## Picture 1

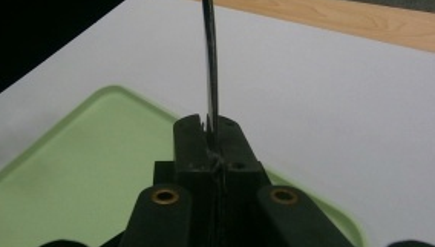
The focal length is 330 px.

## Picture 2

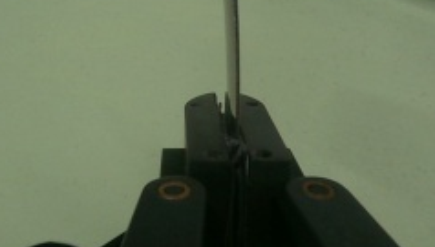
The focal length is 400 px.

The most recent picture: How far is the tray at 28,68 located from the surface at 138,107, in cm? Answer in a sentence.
The real-world distance between the tray at 28,68 and the surface at 138,107 is approximately 7.2 cm.
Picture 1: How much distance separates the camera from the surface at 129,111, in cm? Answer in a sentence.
From the lens, the surface at 129,111 is about 43.1 cm away.
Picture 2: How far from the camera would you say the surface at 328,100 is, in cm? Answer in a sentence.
From the look of it, the surface at 328,100 is 16.7 cm from the camera.
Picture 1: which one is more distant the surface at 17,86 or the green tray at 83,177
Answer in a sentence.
Checking the surface at 17,86 against the green tray at 83,177, the farther from the camera turns out to be the surface at 17,86.
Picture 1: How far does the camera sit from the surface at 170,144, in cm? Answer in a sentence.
From the look of it, the surface at 170,144 is 38.0 cm from the camera.
